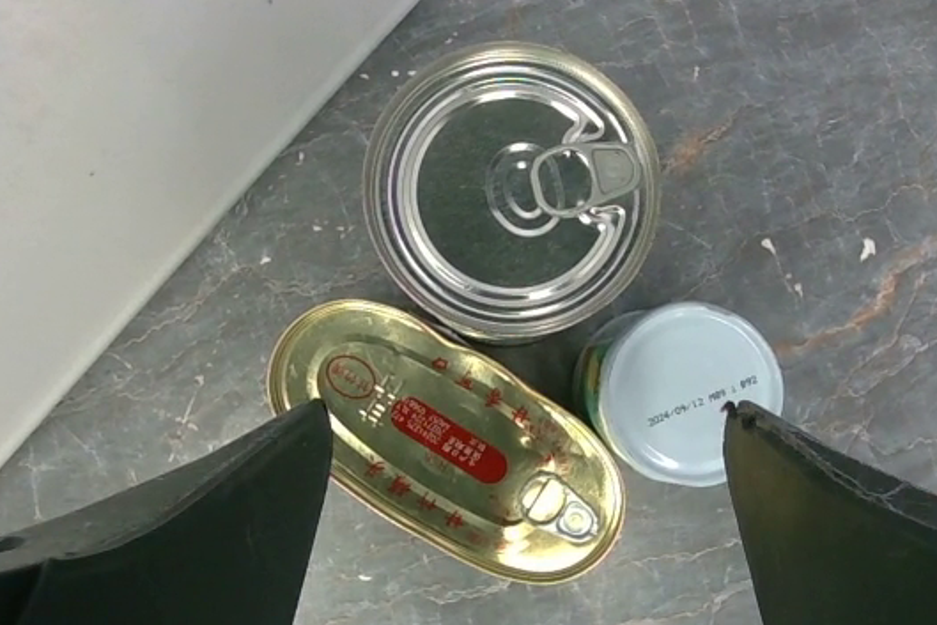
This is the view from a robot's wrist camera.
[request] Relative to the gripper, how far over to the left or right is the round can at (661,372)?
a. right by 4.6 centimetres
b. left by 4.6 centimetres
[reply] a
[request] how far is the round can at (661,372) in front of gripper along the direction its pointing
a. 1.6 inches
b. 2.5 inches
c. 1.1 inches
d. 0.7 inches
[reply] b
